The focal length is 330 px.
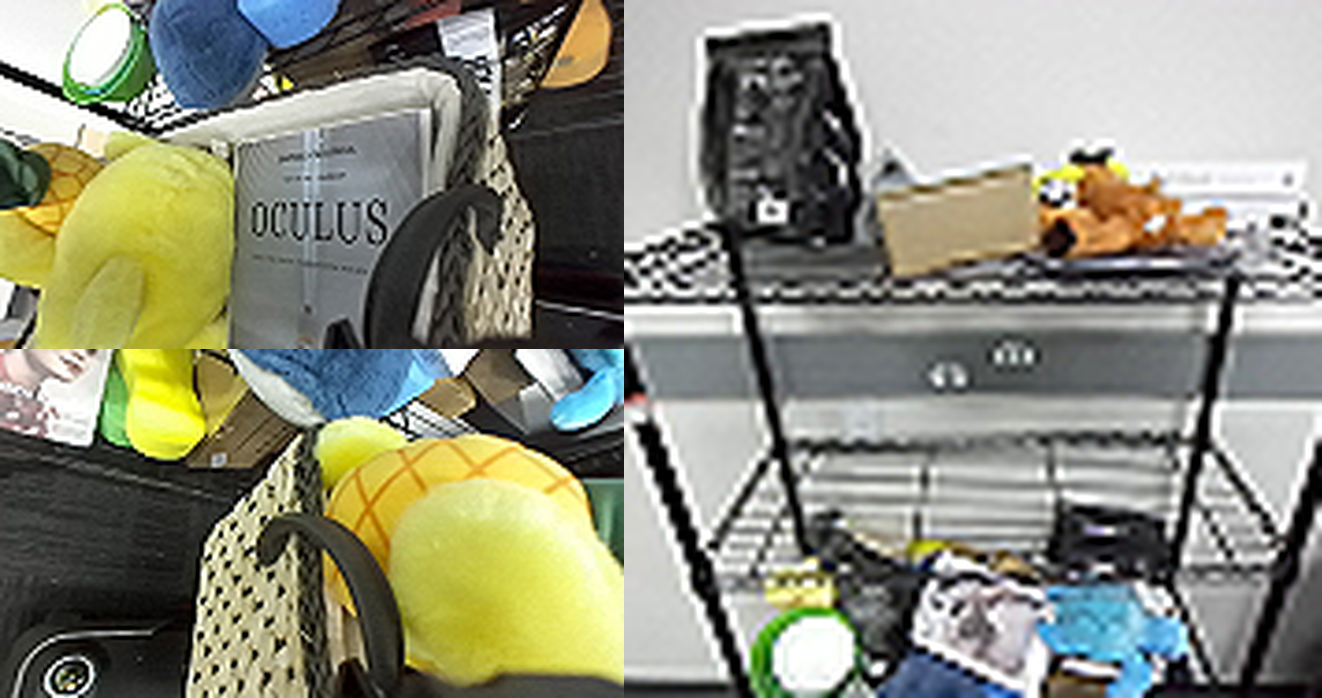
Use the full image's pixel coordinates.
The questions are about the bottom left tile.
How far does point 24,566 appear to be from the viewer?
0.624 m

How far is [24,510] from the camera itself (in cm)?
64.2

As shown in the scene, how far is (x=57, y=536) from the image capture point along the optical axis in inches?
26.18

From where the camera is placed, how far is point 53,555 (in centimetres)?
65.6

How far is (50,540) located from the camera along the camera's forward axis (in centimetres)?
65.7

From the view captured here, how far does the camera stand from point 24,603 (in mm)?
614

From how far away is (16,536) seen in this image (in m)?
0.628

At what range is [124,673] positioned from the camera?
0.664 metres

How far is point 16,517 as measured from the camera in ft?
2.080
